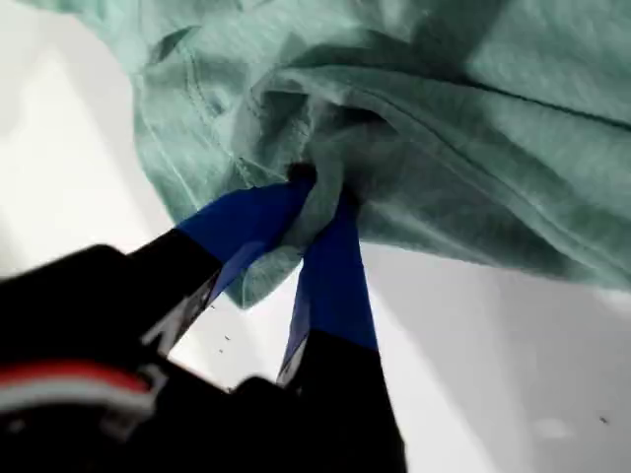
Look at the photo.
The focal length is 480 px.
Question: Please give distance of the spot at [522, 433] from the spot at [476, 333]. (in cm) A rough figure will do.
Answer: 5

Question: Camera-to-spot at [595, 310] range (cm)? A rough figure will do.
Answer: 16

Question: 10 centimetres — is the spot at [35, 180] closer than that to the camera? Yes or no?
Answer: no

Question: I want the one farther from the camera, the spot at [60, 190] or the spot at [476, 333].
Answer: spot at [60, 190]

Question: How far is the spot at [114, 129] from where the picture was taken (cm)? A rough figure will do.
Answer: 25

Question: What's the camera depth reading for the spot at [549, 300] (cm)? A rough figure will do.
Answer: 17

